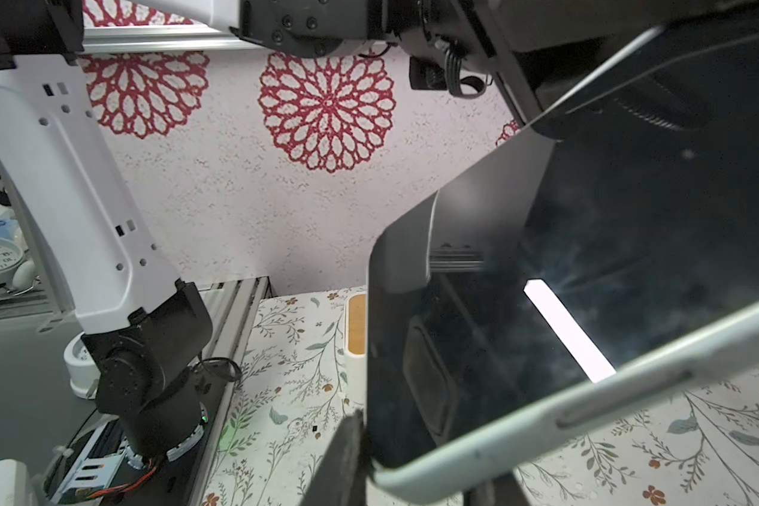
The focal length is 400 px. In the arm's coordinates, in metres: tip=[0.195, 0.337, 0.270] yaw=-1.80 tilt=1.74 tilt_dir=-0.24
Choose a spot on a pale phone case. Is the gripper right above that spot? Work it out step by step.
Pale phone case: pixel (654, 379)
Where the gripper would land: (419, 444)
Offset right in the image ~ 0.036 m
Offset up in the image ~ -0.027 m, after correcting for the viewing angle (in raw pixels, the point is above the landing spot)
Image right, in the arm's axes = (cos(yaw), sin(yaw)) = (cos(-1.80), sin(-1.80)) = (-0.227, -0.974)
Image up, in the arm's axes = (-sin(yaw), cos(yaw)) = (0.974, -0.227)
Move = offset right * image right + offset up * image up = 0.036 * (-0.227, -0.974) + (-0.027) * (0.974, -0.227) = (-0.034, -0.029) m
Target = tip + move = (0.195, 0.337) + (-0.034, -0.029) = (0.161, 0.308) m
Distance to move = sqrt((-0.034)**2 + (-0.029)**2) = 0.045 m
Lined up (within 0.02 m)? 0.045 >= 0.02, so no
